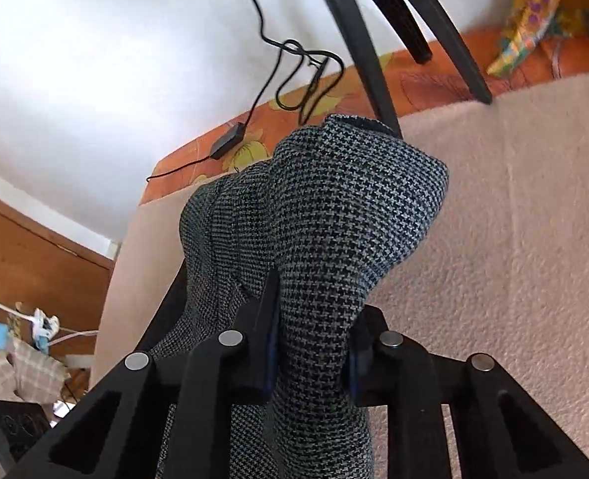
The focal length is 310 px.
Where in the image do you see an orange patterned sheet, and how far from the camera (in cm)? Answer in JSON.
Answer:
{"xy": [432, 78], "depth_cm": 19.6}

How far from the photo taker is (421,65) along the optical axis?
208 mm

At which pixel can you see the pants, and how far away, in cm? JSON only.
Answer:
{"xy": [338, 207], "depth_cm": 9.6}

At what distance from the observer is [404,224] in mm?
98

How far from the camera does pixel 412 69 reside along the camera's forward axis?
21.3cm

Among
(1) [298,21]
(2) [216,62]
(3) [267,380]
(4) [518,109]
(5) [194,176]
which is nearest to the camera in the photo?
(3) [267,380]

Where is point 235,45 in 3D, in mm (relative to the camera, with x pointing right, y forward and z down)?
(-63, 265, -198)

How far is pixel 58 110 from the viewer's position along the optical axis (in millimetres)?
411

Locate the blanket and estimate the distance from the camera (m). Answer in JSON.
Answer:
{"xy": [551, 237], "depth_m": 0.113}

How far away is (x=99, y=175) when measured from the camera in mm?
665

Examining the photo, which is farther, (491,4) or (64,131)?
(64,131)

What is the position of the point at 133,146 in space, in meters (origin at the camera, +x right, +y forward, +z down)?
(-0.306, 0.499, -0.166)

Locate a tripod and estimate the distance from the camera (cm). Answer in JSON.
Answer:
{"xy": [350, 28], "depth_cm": 12.9}

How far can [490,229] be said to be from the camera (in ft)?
0.45

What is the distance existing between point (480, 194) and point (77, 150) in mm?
753

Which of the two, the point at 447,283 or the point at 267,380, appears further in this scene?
the point at 447,283

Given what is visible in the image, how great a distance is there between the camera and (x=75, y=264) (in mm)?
1289

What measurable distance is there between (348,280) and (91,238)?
1.70 metres

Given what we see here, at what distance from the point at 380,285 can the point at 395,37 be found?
21.8 cm

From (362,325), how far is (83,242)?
5.576 ft

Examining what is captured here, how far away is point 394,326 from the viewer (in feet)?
0.51
